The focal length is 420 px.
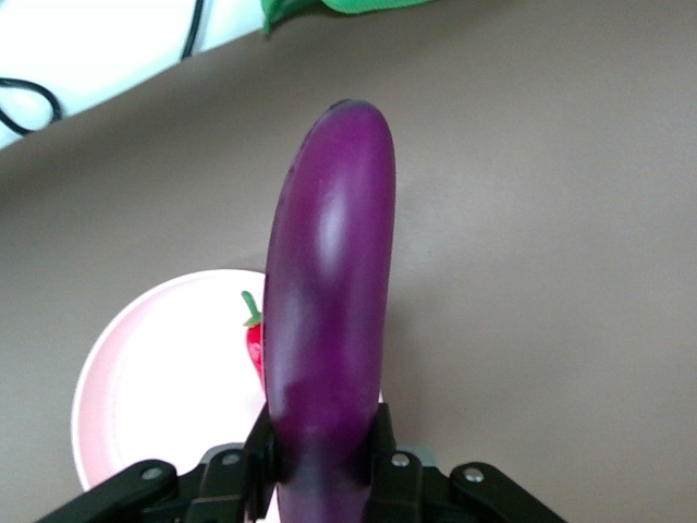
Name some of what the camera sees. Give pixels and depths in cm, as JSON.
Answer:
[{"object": "eggplant", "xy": [327, 315], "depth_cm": 11.2}, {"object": "pink plate", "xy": [154, 382], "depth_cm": 28.3}]

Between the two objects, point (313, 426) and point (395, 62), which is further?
point (395, 62)

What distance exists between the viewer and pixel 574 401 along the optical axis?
0.285 m

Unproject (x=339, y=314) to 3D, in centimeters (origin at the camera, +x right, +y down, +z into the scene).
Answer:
(-0.3, 1.3, 11.2)

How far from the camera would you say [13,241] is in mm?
293

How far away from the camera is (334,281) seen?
0.110 m

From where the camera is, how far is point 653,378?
11.19 inches

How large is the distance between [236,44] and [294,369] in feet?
0.865

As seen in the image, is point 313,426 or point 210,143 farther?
point 210,143

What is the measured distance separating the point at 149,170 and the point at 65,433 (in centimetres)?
19.1

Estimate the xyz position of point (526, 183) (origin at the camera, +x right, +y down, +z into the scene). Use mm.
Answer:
(120, -57, 288)

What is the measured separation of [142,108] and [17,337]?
18.2 cm

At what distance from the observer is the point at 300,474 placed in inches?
4.91

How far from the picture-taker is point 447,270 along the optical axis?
28.8 cm

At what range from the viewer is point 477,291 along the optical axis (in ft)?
0.943

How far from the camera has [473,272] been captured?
288mm

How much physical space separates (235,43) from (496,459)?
0.339 meters
